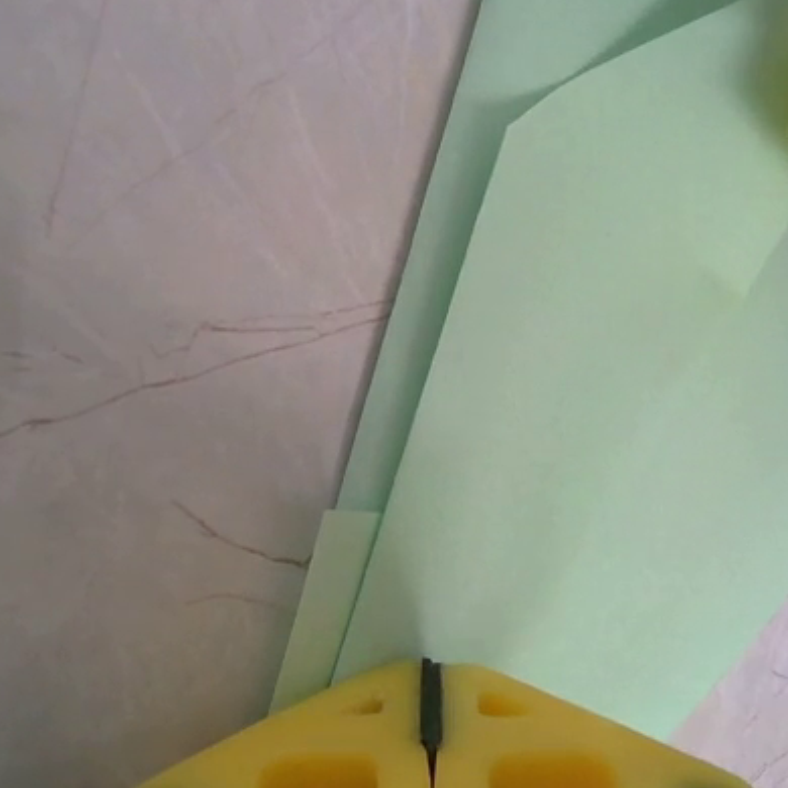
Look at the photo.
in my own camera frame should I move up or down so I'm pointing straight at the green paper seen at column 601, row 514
Up.

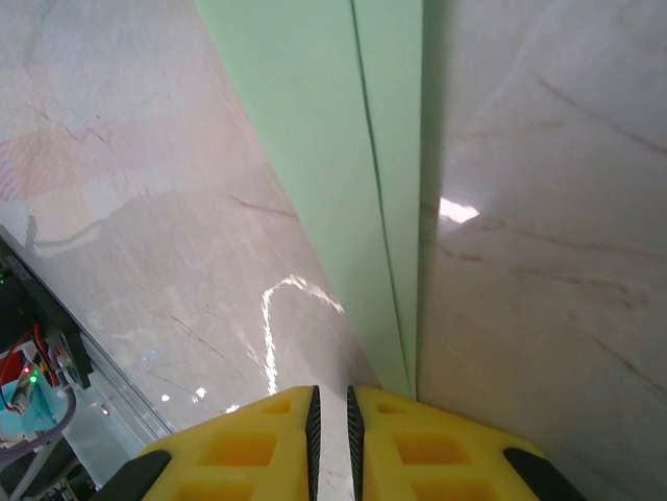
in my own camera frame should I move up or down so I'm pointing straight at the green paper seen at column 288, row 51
Up.

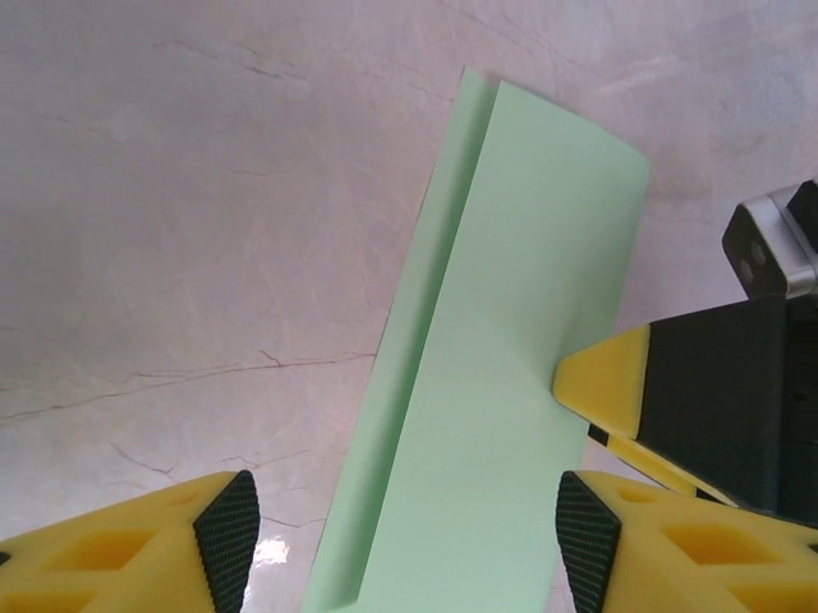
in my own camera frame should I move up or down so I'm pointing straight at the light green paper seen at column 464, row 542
Down.

